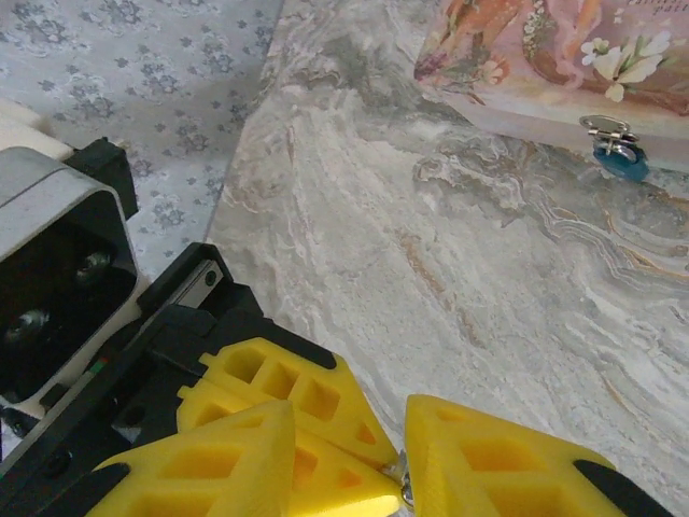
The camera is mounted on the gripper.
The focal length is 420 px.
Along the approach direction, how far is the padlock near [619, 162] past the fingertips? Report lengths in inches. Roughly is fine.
6 inches.
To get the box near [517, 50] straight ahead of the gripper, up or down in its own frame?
It's up in the gripper's frame.
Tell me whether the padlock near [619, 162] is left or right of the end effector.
Confirmed: right.
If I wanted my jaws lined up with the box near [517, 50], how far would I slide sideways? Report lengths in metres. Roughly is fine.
About 0.09 metres right.
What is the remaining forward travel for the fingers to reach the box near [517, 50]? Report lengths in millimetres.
The box near [517, 50] is 184 millimetres ahead.
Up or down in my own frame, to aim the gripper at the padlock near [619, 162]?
You'd move up.
